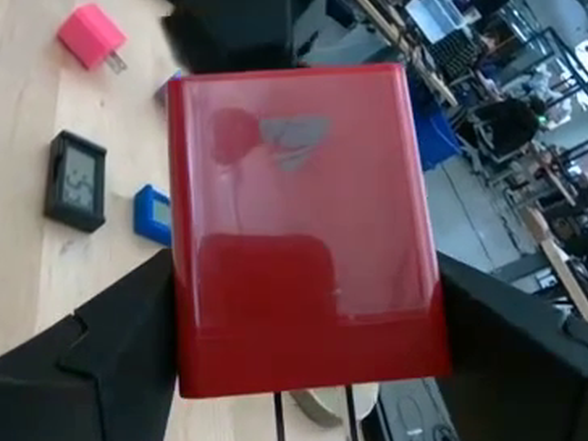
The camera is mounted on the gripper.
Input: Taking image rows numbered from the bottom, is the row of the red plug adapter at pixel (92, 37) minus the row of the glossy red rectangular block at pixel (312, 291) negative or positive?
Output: positive
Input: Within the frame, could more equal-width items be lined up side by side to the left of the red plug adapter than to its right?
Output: no
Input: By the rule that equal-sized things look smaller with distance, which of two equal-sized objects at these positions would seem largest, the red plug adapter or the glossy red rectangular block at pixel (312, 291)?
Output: the glossy red rectangular block
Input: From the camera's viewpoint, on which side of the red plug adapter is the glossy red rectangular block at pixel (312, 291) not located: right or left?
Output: left
